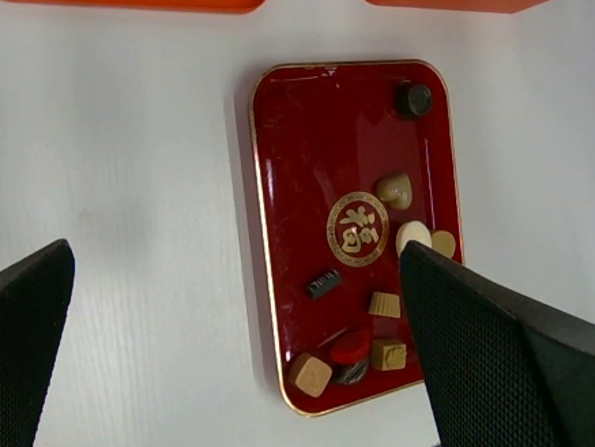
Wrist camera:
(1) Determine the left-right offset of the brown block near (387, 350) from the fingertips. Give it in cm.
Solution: right 10.6
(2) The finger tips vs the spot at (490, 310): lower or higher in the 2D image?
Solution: Higher.
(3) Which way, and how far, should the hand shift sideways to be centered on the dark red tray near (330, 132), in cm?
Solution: right 6.5
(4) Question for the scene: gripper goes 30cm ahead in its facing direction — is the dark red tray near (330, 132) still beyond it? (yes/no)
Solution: No.
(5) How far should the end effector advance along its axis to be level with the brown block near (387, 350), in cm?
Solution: 7.6
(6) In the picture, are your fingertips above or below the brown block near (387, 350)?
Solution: Above.
